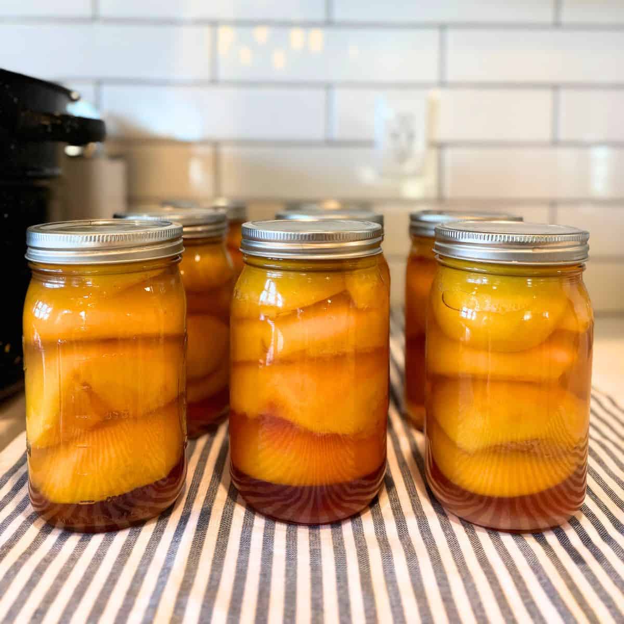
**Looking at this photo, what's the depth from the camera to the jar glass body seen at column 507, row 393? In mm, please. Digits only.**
595

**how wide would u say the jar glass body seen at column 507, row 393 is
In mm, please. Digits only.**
96

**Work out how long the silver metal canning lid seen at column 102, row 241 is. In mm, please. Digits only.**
88

